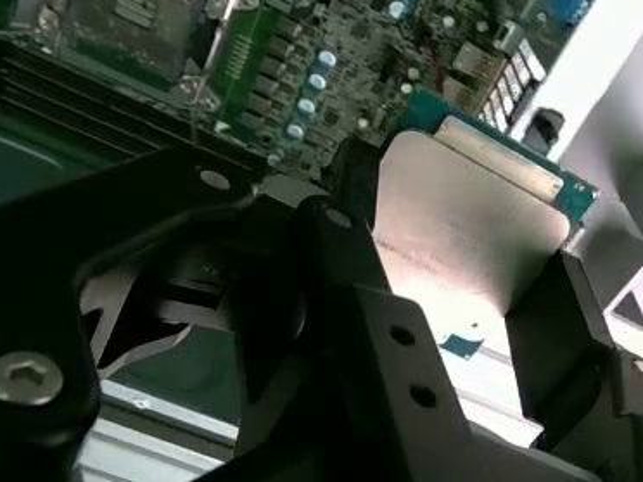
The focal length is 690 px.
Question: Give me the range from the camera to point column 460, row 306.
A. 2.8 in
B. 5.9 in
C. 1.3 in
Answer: B

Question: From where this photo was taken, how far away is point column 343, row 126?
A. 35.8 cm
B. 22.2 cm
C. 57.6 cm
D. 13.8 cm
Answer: A

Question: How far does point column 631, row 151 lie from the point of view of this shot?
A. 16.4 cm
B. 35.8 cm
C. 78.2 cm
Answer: B

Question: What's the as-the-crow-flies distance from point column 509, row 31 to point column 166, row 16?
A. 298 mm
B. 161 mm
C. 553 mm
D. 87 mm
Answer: B

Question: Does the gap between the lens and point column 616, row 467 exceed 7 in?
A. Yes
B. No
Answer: B

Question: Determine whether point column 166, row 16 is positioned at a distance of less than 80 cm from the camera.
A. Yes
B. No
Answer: A

